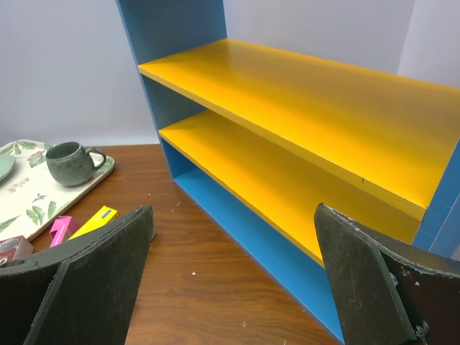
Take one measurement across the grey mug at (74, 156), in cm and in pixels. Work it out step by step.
Physical size ≈ 10.8 cm
Edge pixels: (67, 142), (86, 180)
Apparent size = √((86 − 67)² + (180 − 142)²) = 42 px
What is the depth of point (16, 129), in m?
0.886
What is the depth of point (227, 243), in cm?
51.7
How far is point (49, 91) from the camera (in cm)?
78.7
